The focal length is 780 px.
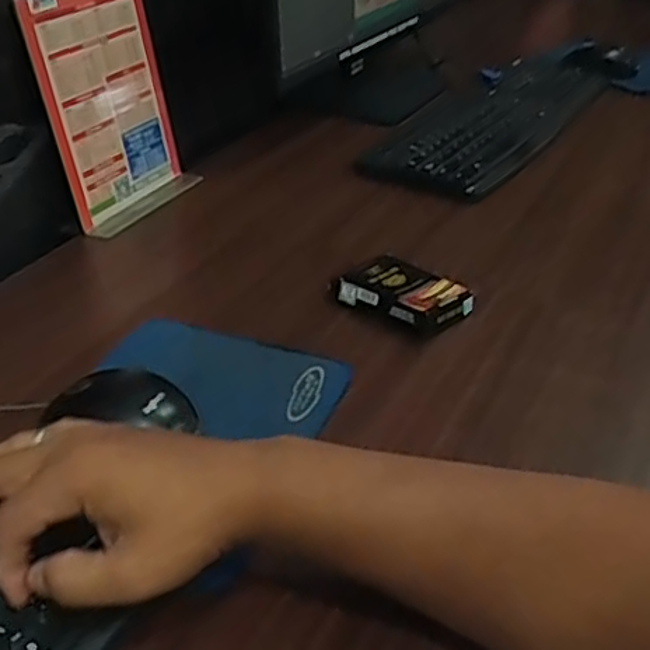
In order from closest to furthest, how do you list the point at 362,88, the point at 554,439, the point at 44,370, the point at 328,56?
the point at 554,439, the point at 44,370, the point at 328,56, the point at 362,88

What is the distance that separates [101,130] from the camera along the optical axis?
746 millimetres

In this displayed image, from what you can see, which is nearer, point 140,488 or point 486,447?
point 140,488

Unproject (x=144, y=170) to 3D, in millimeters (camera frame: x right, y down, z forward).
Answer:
(-184, -158, 803)

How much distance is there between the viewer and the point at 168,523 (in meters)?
0.356

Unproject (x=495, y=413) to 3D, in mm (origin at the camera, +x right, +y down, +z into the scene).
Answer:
(119, 62, 545)

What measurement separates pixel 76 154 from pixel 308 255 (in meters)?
0.232

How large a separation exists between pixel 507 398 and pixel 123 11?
1.691ft

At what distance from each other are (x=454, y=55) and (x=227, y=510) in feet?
3.437

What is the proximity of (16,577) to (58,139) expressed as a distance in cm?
45.4

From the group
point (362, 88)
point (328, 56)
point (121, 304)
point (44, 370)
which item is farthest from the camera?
point (362, 88)

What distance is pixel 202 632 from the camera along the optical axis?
38.6 cm

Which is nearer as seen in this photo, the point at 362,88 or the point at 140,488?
the point at 140,488

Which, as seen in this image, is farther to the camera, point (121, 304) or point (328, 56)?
point (328, 56)

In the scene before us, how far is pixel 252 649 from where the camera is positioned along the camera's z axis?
382 millimetres

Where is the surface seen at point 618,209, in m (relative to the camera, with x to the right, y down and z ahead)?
(0.285, -0.112, 0.756)

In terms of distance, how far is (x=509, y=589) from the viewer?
342 mm

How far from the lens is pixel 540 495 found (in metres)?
0.348

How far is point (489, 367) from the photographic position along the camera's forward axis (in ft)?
1.892

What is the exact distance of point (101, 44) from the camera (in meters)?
0.732

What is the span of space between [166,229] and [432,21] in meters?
0.596

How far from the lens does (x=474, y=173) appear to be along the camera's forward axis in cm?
81.4

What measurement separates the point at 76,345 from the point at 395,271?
10.65 inches
